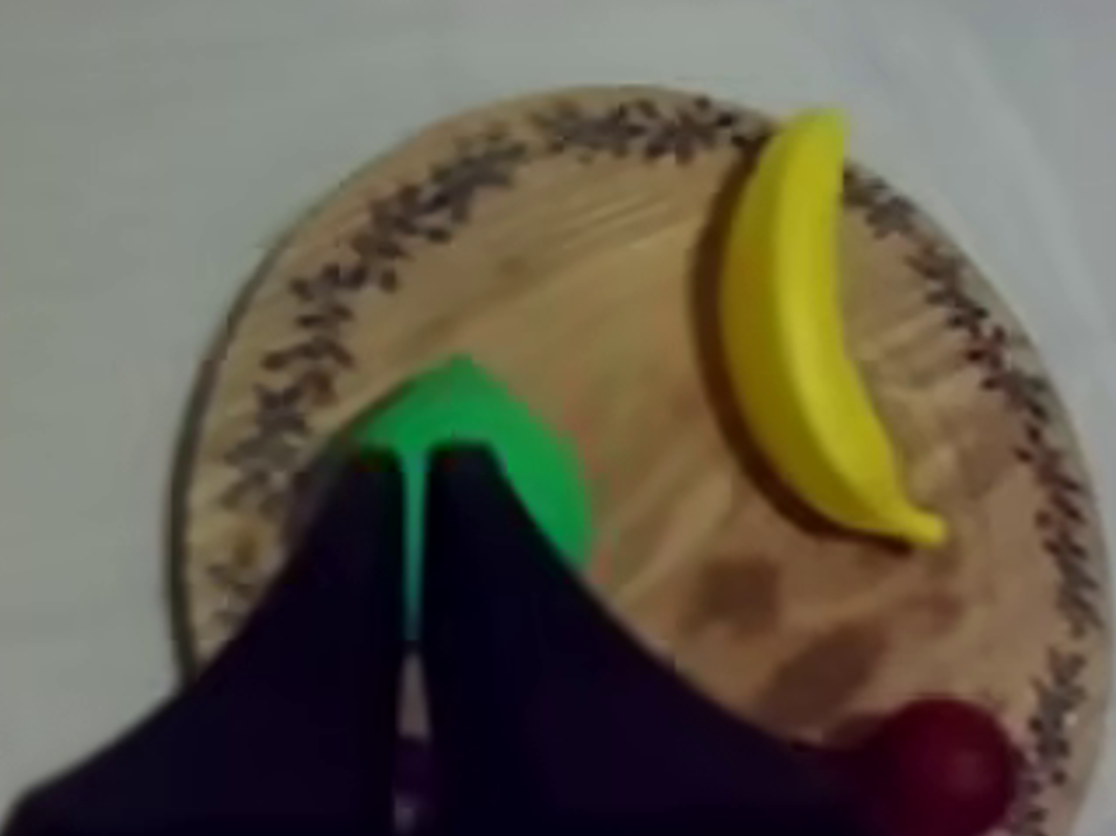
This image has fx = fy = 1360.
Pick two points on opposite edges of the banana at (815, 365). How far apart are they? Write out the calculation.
Real size ≈ 12.9 cm
Edges: (763, 156), (856, 530)
Size in the image = √((856 - 763)² + (530 - 156)²) = 385 px
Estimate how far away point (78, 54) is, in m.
0.438
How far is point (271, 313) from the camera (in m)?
0.404
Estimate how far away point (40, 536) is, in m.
0.358
